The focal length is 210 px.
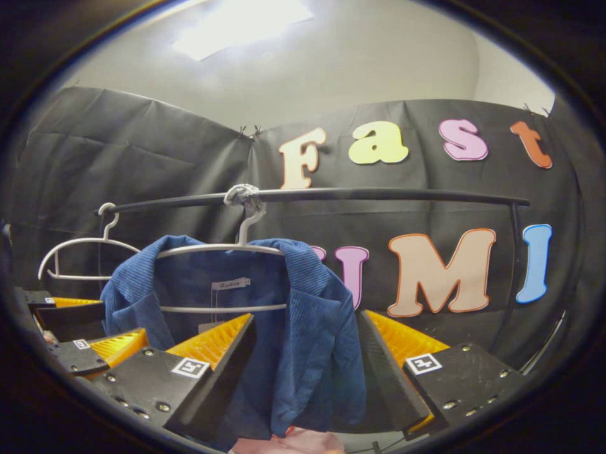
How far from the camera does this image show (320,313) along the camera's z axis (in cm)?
23.7

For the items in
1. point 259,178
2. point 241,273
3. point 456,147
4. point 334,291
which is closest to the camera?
point 241,273

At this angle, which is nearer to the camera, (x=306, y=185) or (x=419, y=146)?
(x=419, y=146)

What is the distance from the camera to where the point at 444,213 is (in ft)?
1.700

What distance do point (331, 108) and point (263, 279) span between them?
108.0 cm

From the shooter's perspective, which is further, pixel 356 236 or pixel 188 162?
pixel 188 162

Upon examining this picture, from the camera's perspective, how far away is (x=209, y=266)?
0.770ft

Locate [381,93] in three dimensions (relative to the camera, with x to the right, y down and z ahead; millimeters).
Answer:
(408, -806, 767)

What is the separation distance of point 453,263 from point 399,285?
0.191 metres

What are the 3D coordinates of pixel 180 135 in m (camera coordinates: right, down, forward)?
(-0.595, -0.506, 0.742)

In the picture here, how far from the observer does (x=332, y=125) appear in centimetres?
84.2

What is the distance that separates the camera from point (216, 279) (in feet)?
0.778

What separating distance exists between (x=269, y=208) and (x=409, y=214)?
0.597m

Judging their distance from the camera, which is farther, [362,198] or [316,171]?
[316,171]

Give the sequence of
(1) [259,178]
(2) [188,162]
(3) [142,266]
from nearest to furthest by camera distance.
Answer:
(3) [142,266] < (2) [188,162] < (1) [259,178]

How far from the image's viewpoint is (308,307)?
0.773 feet

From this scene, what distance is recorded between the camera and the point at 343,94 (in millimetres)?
901

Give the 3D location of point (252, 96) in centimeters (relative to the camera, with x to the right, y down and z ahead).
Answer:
(-35.4, -104.0, 109.2)

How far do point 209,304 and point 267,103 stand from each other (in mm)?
1395

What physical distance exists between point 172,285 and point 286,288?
0.158 metres

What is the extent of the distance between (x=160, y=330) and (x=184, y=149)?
0.918 metres

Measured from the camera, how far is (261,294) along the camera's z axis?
0.261 meters

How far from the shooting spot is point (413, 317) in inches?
20.01
